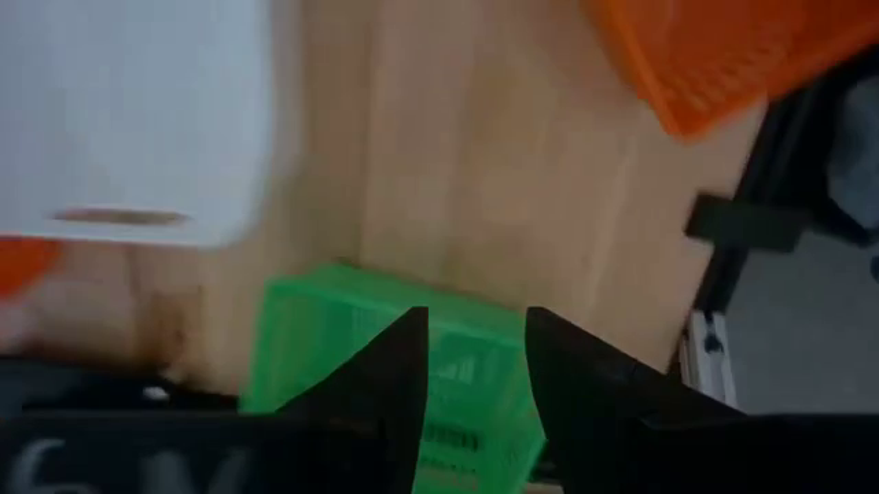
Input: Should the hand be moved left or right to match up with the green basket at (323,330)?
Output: Left
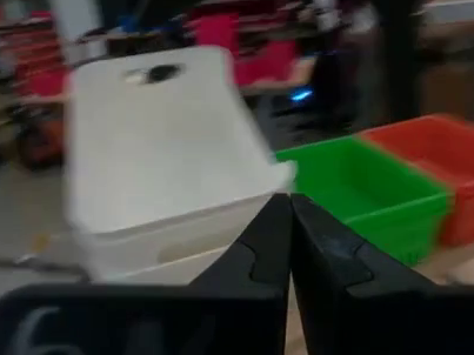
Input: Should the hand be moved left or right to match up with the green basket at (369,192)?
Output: Right
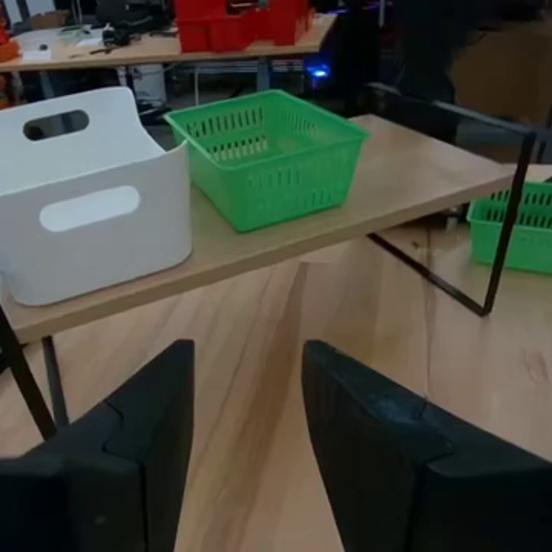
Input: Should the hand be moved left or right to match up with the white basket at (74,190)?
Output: Left
